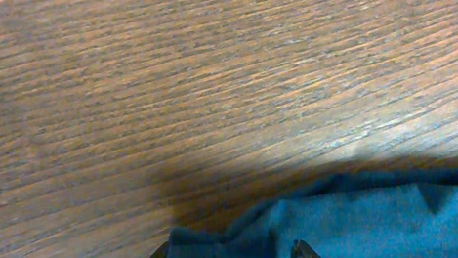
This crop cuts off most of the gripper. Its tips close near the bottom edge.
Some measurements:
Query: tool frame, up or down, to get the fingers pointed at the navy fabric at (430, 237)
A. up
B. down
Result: B
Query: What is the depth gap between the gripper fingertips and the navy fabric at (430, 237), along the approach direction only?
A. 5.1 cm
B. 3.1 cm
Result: B
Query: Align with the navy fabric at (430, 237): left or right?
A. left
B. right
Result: B
